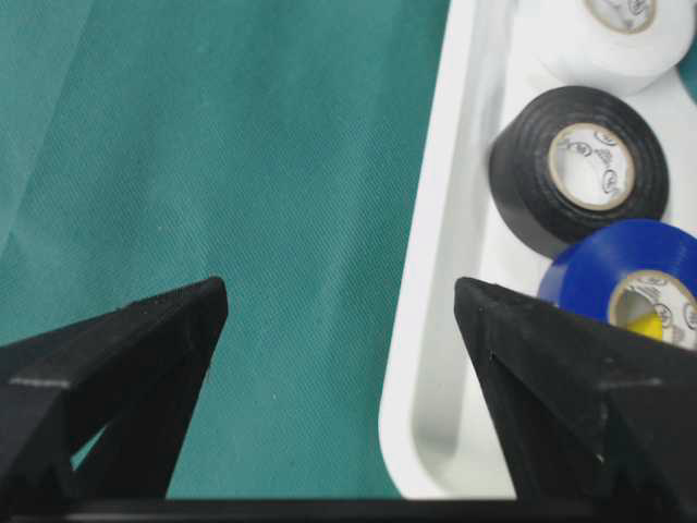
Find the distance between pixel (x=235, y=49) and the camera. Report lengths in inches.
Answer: 11.1
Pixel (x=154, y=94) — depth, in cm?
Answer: 26.9
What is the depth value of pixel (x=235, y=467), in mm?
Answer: 242
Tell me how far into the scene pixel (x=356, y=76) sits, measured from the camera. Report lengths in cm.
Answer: 29.1
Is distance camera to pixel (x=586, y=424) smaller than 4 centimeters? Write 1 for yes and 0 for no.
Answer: 0
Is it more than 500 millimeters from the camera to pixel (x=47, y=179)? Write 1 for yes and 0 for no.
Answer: 0
